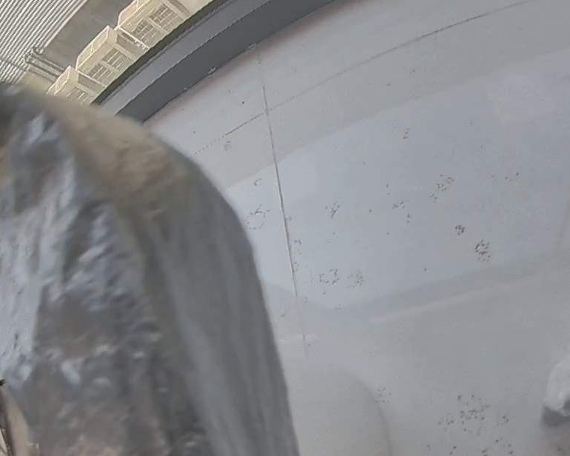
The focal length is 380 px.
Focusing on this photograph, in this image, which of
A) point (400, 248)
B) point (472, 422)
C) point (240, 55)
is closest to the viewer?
point (472, 422)

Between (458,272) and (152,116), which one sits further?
(152,116)

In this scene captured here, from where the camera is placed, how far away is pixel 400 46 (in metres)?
0.459

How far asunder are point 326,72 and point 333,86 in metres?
0.029

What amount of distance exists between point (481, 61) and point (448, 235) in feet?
0.675

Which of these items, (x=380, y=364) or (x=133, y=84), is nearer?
(x=380, y=364)

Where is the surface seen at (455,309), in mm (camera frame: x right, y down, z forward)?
(155, 67, 327)

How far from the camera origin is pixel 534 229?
31.4 cm

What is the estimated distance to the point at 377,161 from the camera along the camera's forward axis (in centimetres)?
42.1

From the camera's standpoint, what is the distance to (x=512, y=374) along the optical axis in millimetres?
281

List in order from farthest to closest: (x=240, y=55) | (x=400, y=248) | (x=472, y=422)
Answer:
1. (x=240, y=55)
2. (x=400, y=248)
3. (x=472, y=422)

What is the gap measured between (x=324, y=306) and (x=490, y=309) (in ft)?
0.545

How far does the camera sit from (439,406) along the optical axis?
30.3cm

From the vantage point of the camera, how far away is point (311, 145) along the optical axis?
1.563ft

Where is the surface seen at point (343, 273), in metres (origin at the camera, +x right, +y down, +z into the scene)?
(0.060, 0.046, 0.399)

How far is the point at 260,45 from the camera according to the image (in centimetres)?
59.4

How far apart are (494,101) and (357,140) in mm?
152

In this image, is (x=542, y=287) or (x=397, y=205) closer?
(x=542, y=287)

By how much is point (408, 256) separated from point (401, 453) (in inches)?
7.47

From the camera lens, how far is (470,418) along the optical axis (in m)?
0.285

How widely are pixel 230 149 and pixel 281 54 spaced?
158 millimetres

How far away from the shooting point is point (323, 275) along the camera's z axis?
1.346ft

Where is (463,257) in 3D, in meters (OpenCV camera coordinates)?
(0.165, 0.021, 0.339)
